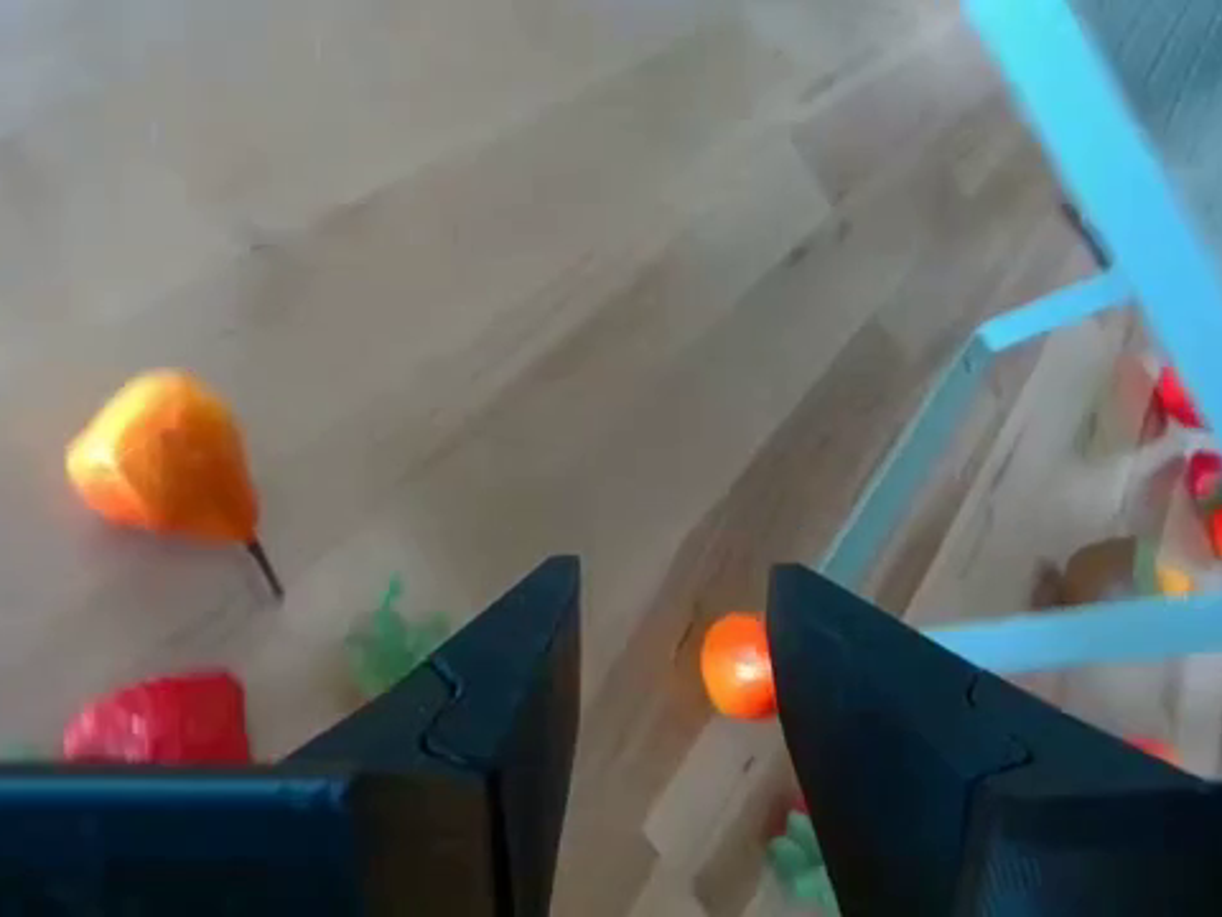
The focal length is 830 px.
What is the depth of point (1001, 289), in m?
0.430
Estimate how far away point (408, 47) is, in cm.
24.7
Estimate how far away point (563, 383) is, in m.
0.248
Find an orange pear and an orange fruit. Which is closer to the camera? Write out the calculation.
Orange pear: pixel (154, 457), depth: about 15.3 cm
Orange fruit: pixel (737, 666), depth: about 23.2 cm
Comparison: 15.3 < 23.2
Closer: orange pear
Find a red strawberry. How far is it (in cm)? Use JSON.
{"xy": [171, 722], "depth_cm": 14.8}
